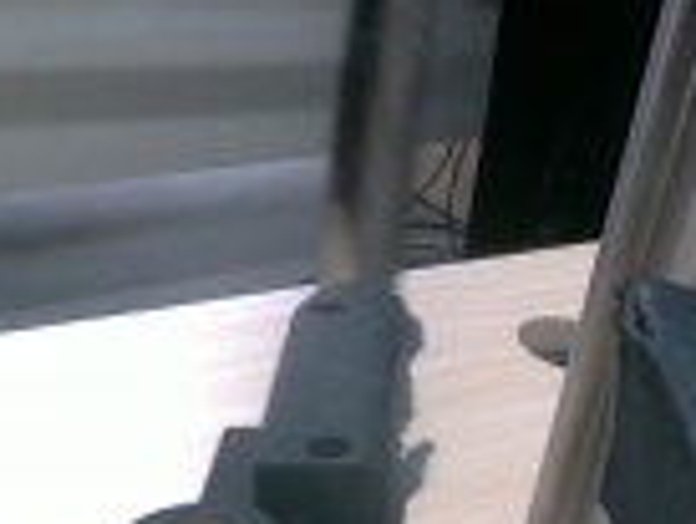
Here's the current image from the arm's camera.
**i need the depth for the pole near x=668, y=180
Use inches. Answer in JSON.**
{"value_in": 6.0}

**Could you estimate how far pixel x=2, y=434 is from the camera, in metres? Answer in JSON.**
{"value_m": 0.377}

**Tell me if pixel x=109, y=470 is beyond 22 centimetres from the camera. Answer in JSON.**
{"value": true}

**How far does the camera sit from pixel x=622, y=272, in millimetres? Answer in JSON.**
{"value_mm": 162}

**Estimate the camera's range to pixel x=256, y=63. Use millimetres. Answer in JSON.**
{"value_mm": 1611}

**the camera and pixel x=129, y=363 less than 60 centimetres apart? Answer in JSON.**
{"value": true}

